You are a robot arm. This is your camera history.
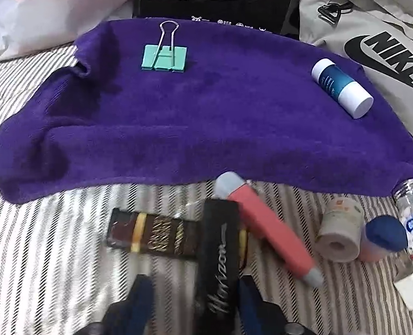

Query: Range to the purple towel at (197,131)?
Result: 13.7 cm
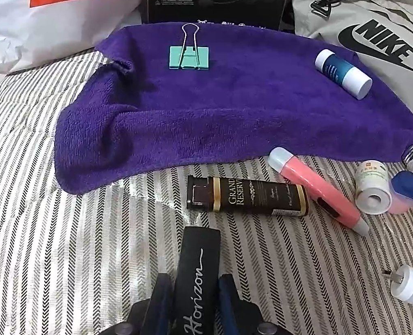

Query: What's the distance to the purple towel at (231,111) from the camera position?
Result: 15.3 cm
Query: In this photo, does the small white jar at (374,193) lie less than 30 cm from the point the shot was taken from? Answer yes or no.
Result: Yes
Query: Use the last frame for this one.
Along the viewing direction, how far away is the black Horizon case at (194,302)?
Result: 10.0 cm
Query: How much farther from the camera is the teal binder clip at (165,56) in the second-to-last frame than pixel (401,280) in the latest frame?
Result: 12.0 cm
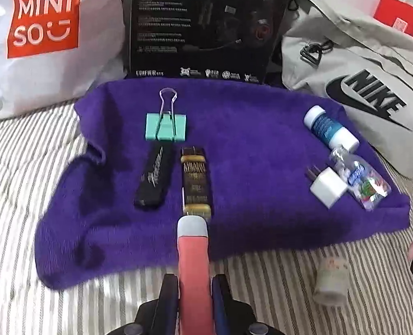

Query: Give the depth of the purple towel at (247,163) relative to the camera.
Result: 25.6 cm
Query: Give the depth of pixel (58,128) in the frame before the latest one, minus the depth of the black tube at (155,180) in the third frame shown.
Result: -8.2 cm
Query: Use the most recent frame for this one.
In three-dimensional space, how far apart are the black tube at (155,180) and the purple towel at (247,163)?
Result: 9.8 cm
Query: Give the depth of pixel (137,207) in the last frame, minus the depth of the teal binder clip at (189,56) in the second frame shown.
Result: -5.6 cm
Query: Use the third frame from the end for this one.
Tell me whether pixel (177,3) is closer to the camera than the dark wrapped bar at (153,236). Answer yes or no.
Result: No
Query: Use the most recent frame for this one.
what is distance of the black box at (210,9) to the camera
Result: 29.1 cm
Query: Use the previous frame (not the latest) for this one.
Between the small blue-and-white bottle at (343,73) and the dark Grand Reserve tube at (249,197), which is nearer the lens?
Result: The dark Grand Reserve tube
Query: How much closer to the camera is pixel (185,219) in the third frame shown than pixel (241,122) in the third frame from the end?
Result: 6.8 cm
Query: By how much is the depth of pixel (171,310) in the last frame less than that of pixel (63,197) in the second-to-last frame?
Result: 6.4 cm
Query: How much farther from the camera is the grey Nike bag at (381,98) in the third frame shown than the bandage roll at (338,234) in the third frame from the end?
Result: 16.9 cm
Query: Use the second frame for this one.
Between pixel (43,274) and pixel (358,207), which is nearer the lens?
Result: Pixel (43,274)
